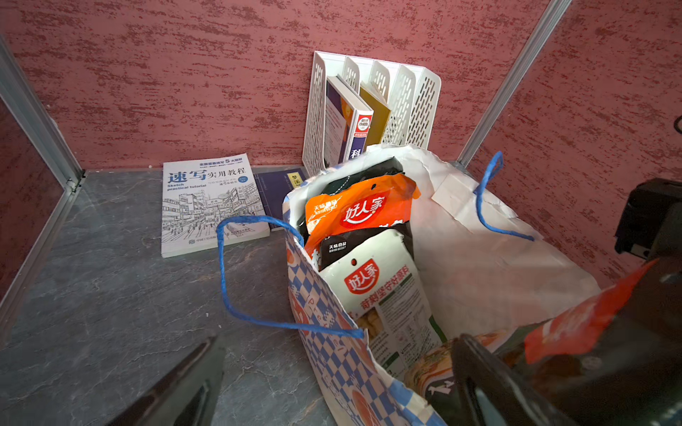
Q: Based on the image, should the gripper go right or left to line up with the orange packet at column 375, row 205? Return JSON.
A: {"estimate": "right"}
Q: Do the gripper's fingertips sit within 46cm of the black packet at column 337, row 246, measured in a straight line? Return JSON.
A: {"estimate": true}
